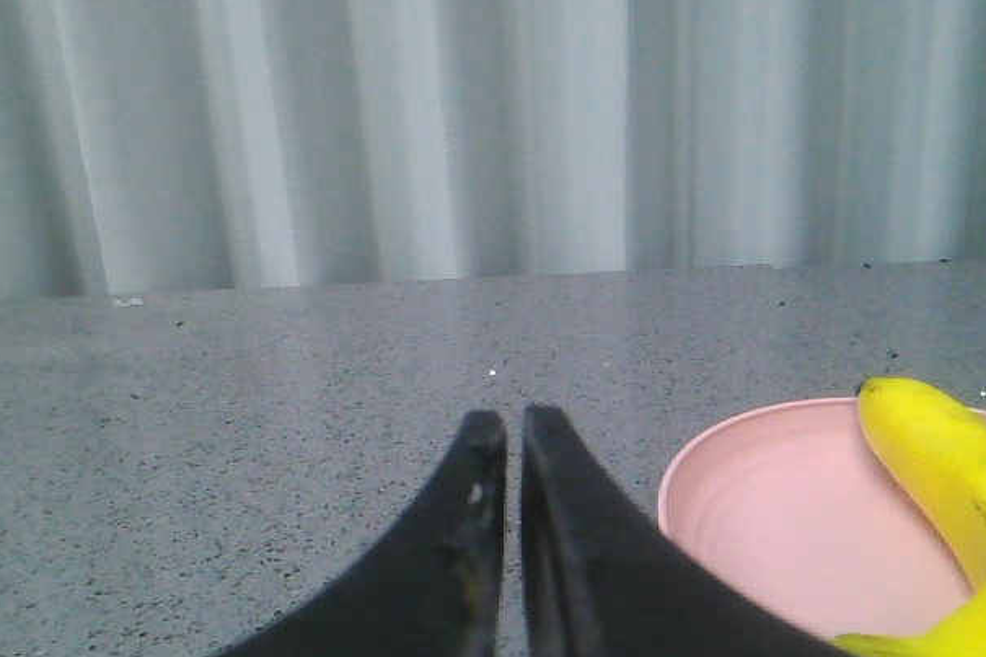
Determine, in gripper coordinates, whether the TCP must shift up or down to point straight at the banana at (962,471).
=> down
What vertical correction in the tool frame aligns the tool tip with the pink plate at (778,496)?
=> 0.146 m down
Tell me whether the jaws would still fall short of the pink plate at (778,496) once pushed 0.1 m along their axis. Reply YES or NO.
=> YES
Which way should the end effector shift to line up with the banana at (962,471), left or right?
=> right
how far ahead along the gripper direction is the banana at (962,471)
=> 0.155 m
